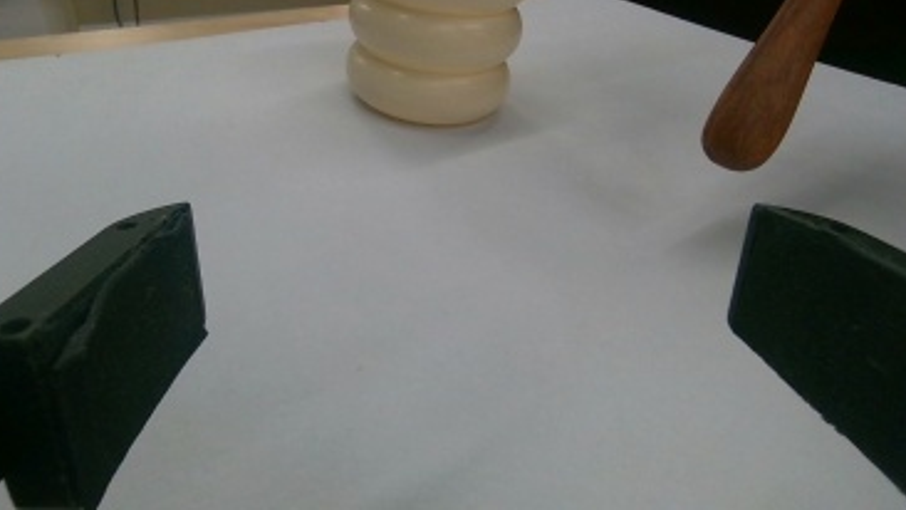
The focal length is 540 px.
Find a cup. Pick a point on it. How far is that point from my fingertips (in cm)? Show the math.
Where the fingertips would meet: pixel (456, 222), depth: about 11.2 cm
Cup: pixel (441, 21), depth: about 28.5 cm
Ahead = object depth - fingertip depth = 28.5 - 11.2 = 17.3 cm
Right of the fingertips: about 0.8 cm
Down from the fingertips: about -10.4 cm
Straight-line distance = sqrt(ahead^2 + right^2 + down^2) = sqrt(17.3^2 + 0.8^2 + (-10.4)^2) = 20.2 cm
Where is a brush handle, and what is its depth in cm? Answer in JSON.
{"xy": [780, 65], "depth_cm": 21.9}
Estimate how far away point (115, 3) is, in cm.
134.1
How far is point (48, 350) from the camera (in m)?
0.057
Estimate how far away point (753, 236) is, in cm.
8.8
